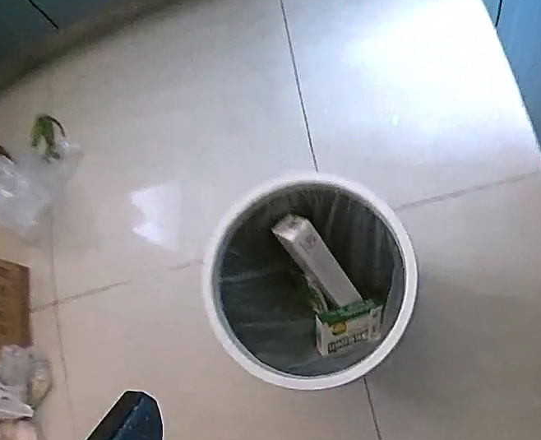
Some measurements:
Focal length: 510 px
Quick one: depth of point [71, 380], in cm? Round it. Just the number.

91

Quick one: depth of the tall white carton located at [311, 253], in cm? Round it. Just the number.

63

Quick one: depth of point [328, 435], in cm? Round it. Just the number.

74

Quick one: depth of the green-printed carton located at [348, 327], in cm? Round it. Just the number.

67

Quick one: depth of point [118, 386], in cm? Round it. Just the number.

87

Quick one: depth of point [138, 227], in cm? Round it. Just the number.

93

